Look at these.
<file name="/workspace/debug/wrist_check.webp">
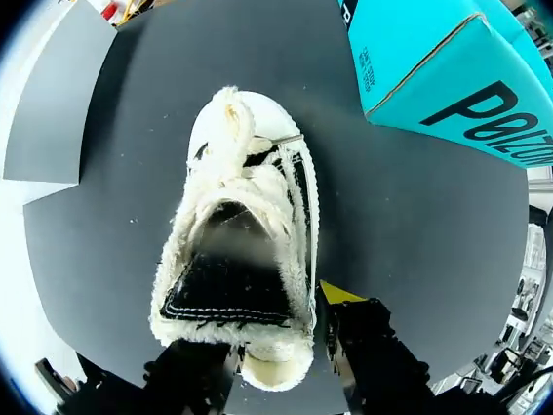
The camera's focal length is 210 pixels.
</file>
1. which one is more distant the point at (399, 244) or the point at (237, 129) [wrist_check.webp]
point at (399, 244)
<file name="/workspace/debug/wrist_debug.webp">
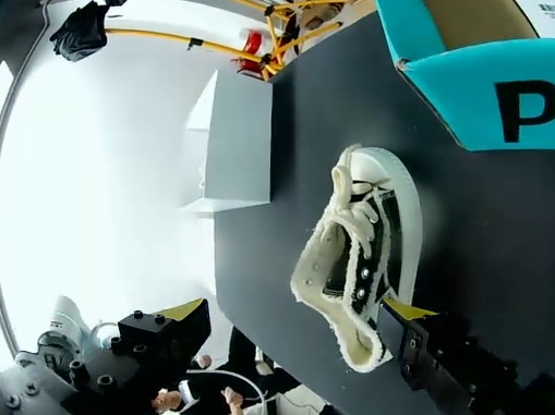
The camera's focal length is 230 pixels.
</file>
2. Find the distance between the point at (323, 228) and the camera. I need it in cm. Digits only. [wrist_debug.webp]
22.7
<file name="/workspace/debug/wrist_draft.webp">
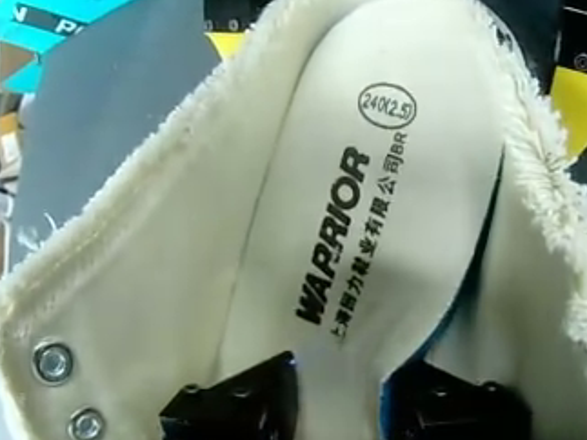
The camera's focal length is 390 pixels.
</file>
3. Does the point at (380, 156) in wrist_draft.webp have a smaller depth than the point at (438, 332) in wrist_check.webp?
Yes.
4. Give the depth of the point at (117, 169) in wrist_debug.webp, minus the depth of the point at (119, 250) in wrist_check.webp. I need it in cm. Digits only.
106.7
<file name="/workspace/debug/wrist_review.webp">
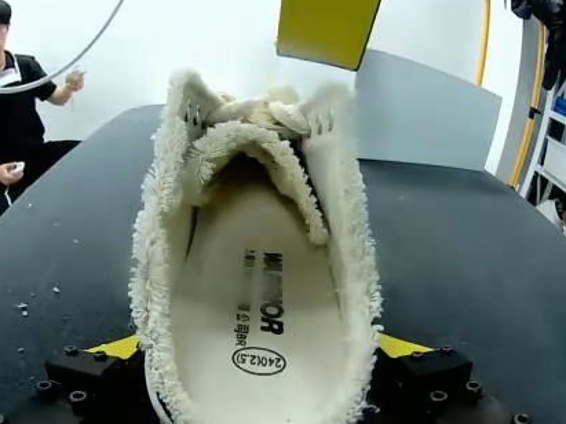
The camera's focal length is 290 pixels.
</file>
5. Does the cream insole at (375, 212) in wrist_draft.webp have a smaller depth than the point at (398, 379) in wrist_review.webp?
No.
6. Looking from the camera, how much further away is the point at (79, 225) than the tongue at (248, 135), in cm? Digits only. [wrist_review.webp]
5.8
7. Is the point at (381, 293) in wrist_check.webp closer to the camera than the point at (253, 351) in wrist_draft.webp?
No.
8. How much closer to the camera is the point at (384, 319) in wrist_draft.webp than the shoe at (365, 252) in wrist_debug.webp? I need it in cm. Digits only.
9.0
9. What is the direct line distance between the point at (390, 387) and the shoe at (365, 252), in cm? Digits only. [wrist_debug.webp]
21.4
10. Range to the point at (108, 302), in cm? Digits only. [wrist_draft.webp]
7.4
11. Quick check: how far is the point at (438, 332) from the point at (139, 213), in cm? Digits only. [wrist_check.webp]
40.2
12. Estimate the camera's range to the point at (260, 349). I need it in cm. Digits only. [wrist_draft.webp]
10.9
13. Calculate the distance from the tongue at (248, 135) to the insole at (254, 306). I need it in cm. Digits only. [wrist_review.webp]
7.1
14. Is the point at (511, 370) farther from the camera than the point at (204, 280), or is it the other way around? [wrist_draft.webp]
point at (204, 280)
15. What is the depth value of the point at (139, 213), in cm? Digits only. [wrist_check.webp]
18.7
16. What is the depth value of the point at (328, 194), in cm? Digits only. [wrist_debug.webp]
33.7
